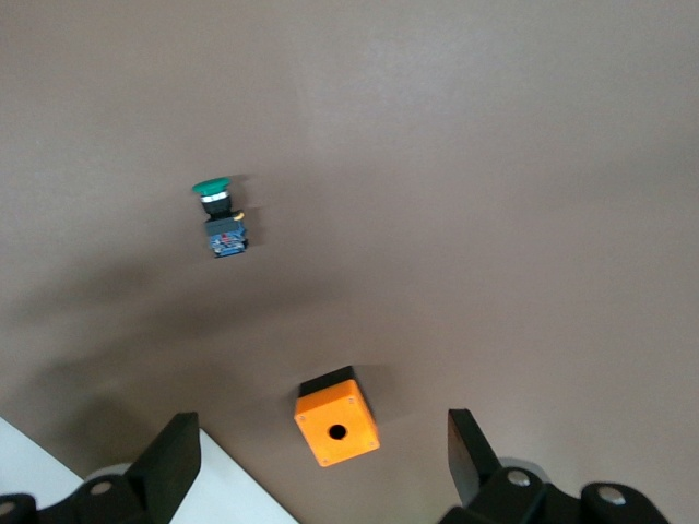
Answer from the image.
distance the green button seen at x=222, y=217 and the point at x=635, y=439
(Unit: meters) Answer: 0.604 m
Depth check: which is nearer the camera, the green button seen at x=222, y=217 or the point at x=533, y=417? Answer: the green button seen at x=222, y=217
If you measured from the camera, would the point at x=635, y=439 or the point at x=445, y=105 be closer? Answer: the point at x=445, y=105
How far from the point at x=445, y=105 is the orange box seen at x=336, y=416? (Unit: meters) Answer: 0.350 m
